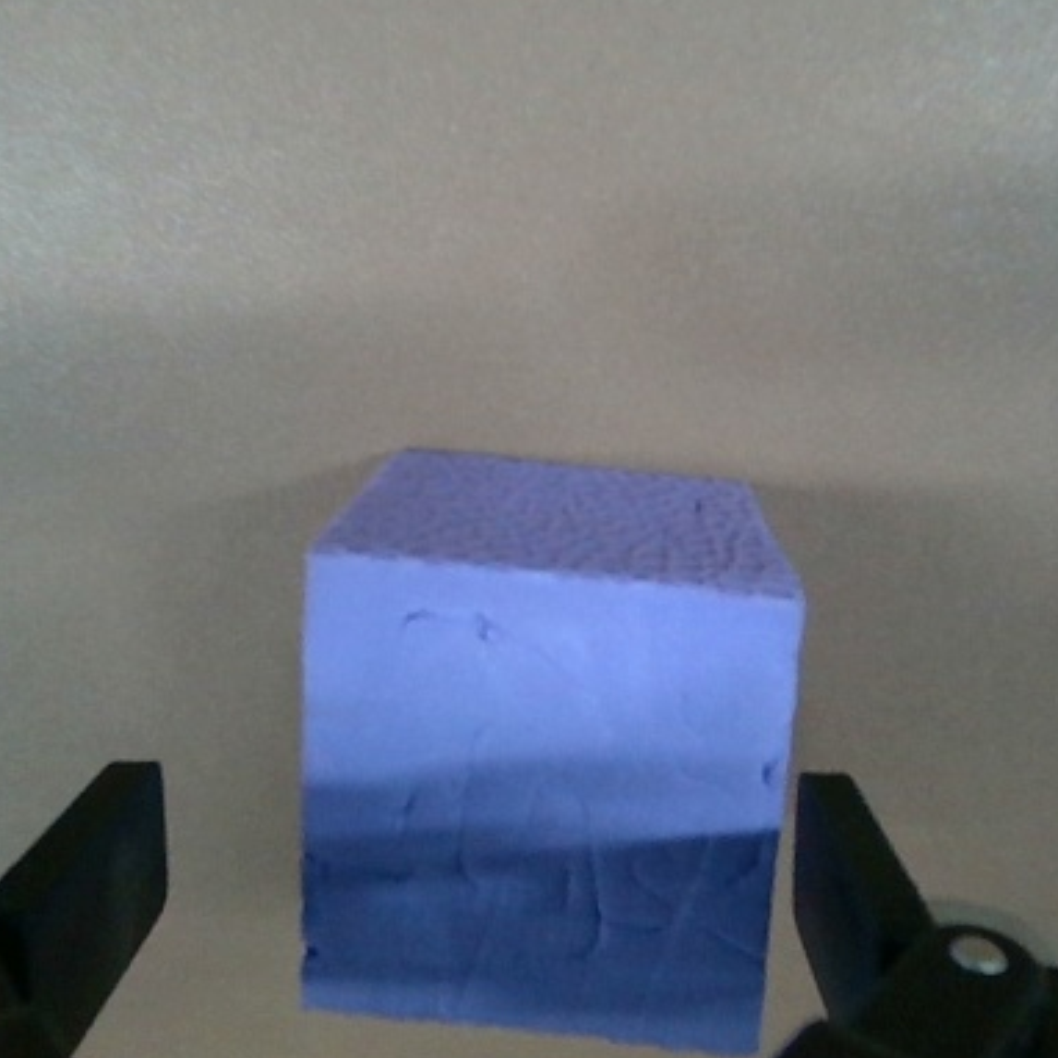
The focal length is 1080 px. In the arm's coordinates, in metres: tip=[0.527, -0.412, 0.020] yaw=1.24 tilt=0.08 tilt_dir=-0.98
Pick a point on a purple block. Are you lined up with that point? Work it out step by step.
Purple block: pixel (547, 782)
Going straight down, the gripper lands at: (481, 824)
Offset right in the picture ≈ 0.012 m
Offset up in the picture ≈ 0.026 m
Picture right, in the arm's axes = (cos(yaw), sin(yaw)) = (cos(1.24), sin(1.24)) = (0.325, 0.946)
Picture up, in the arm's axes = (-sin(yaw), cos(yaw)) = (-0.946, 0.325)
Move = offset right × picture right + offset up × picture up = 0.012 × (0.325, 0.946) + 0.026 × (-0.946, 0.325) = (-0.021, 0.020) m
Goal = tip + move = (0.527, -0.412) + (-0.021, 0.020) = (0.506, -0.392) m
Length of the move = √((-0.021)² + 0.020²) = 0.029 m
Lined up (within 0.02 m)? 0.029 ≥ 0.02, so no
